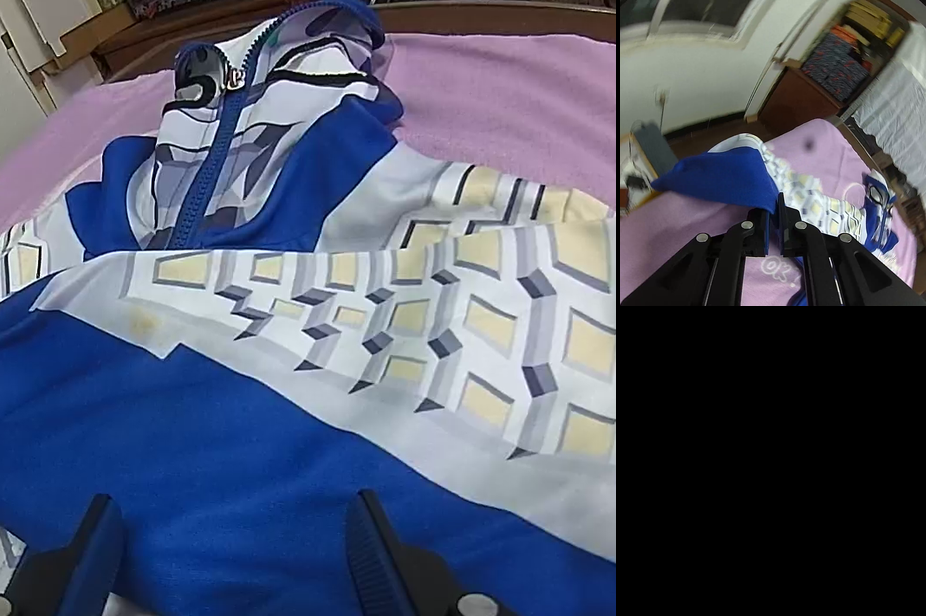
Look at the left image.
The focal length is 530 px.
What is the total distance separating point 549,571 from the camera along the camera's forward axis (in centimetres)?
9.4

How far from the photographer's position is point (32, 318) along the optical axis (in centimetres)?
19.4

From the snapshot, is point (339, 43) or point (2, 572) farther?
point (339, 43)

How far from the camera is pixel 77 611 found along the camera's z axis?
0.07 metres

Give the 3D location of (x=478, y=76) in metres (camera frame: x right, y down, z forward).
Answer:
(0.109, -0.146, 0.300)

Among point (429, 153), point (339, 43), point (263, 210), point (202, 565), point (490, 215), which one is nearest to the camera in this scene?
point (202, 565)

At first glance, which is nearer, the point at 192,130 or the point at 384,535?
the point at 384,535

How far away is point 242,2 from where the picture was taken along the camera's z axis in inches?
42.73

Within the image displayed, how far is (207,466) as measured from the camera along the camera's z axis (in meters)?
0.13

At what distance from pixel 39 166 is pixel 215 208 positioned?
0.26 metres

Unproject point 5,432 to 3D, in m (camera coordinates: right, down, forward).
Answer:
(-0.104, 0.041, 0.159)

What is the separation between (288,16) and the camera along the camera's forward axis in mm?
288

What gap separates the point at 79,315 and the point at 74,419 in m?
0.05

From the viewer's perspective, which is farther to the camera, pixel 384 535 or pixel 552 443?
pixel 552 443

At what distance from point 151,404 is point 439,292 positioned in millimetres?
92

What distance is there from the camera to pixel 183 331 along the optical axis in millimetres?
169

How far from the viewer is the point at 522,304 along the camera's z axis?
147mm

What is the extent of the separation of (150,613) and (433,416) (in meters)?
0.09

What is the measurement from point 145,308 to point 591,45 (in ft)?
1.18

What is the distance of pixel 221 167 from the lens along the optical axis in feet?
0.77

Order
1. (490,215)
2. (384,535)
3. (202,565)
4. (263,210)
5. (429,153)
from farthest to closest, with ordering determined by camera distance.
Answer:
(429,153) → (263,210) → (490,215) → (202,565) → (384,535)

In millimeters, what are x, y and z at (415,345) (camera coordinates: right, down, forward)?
(30, 10, 147)

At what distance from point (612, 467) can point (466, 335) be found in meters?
0.05
